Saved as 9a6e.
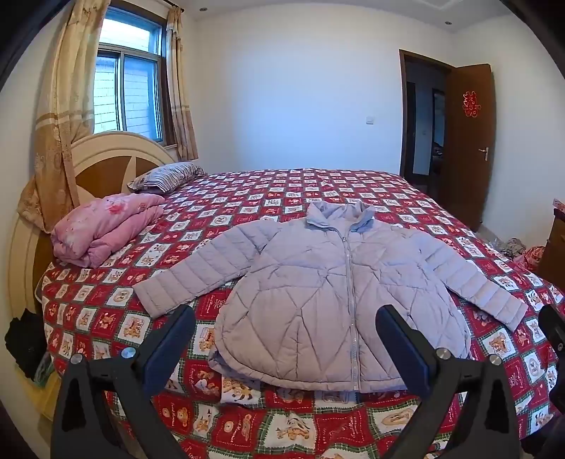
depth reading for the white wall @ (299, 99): 2.04m
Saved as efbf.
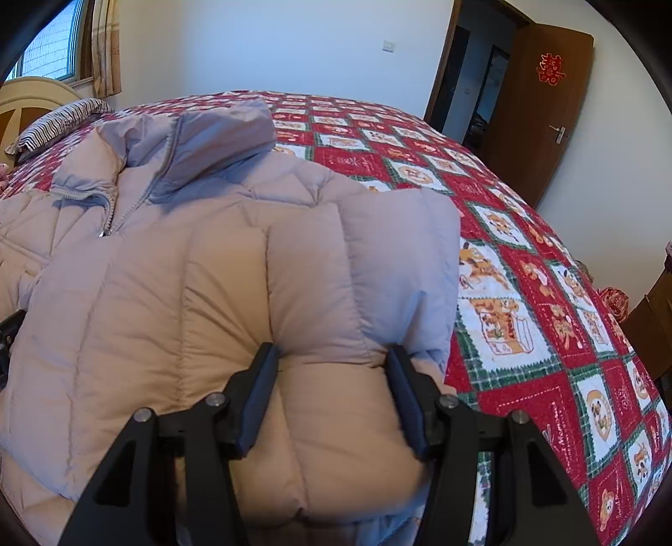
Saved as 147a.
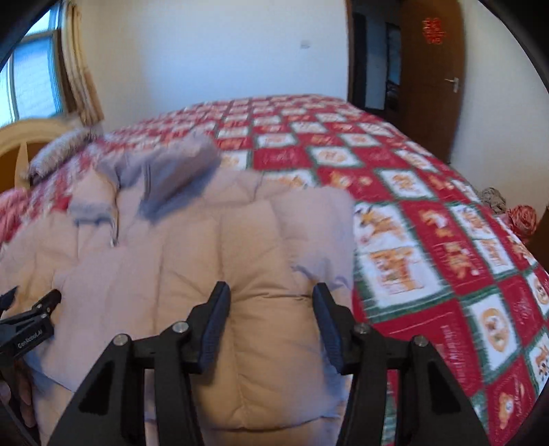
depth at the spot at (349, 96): 1.73m
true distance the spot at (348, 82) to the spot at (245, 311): 2.35m
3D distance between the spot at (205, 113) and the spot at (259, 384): 0.96m
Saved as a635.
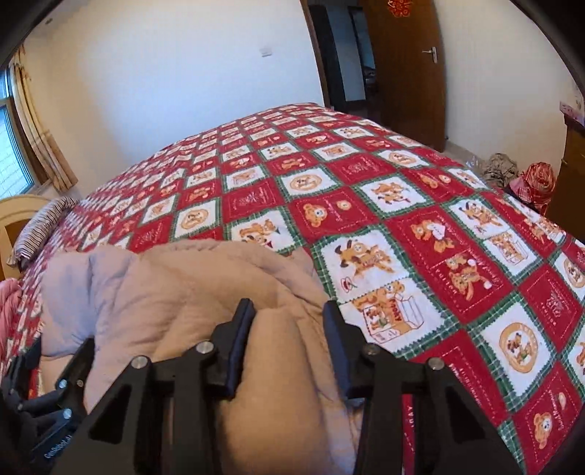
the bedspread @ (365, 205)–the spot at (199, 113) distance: 1.95m
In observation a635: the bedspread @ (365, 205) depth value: 0.28m
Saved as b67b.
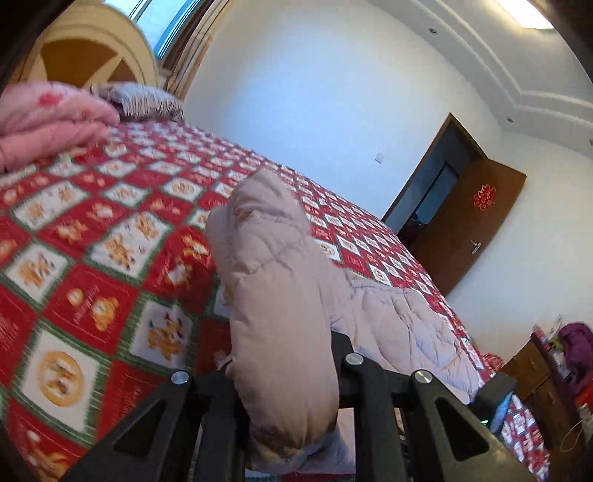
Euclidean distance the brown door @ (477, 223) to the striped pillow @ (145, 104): 3.11m
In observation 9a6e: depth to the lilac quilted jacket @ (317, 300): 0.41m
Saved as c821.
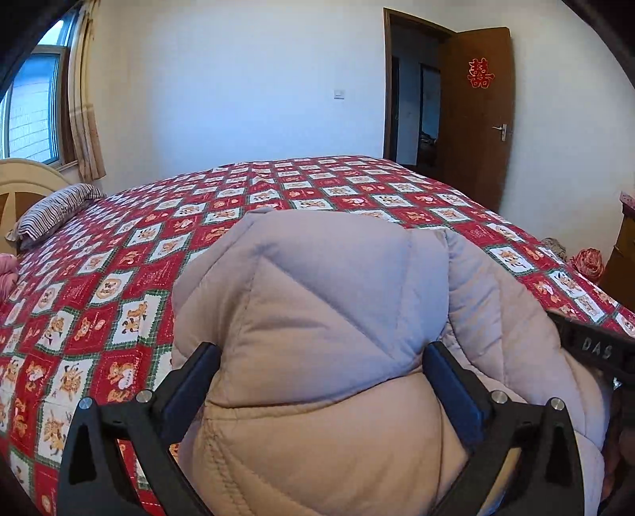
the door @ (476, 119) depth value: 1.62m
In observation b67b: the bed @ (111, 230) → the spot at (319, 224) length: 0.59m
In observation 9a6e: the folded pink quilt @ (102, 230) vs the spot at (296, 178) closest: The folded pink quilt @ (102, 230)
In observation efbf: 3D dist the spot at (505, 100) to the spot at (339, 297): 2.83m
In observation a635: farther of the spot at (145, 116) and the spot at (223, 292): The spot at (145, 116)
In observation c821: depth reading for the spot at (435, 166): 2.46m
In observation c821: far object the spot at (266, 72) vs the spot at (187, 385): The spot at (266, 72)
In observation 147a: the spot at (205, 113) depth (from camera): 0.78m
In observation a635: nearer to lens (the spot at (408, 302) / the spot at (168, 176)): The spot at (408, 302)
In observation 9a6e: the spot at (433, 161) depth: 3.52m
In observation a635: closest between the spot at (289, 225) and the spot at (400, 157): The spot at (289, 225)
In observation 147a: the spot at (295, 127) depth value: 0.48m
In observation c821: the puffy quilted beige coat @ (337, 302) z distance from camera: 0.09m
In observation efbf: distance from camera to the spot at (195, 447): 0.05m
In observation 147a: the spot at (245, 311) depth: 0.11m
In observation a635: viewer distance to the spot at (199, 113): 1.61m
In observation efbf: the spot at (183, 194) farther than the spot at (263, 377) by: 0.09m
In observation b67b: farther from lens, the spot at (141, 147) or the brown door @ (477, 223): The brown door @ (477, 223)
